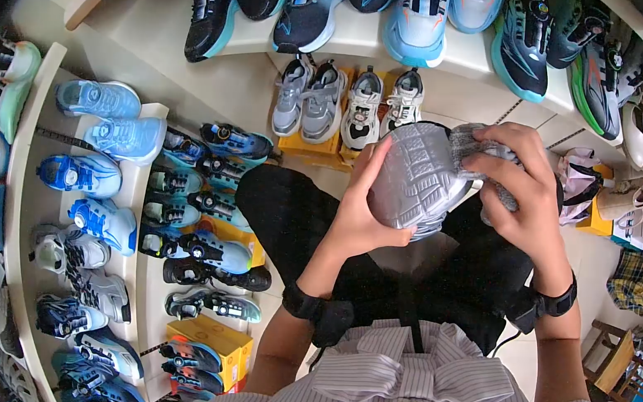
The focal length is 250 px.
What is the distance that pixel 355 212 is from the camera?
0.267m

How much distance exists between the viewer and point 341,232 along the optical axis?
27.3 centimetres

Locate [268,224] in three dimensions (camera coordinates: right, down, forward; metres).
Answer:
(-0.105, 0.046, 0.492)

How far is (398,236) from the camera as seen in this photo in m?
0.247

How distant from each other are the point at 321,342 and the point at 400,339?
0.323 ft

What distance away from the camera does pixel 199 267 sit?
2.858ft

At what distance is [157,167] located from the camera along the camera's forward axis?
679 mm

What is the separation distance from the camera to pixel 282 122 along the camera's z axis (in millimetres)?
729

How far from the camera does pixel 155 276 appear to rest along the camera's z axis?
0.748 metres

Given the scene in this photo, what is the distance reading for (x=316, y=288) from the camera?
11.42 inches

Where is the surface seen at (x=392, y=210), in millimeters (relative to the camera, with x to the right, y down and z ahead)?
(73, 10, 255)

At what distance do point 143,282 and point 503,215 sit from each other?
0.978 m

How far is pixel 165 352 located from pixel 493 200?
102.6cm

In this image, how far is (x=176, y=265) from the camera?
0.804 meters

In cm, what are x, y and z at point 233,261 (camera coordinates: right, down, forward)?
(-25.9, 17.2, 69.6)
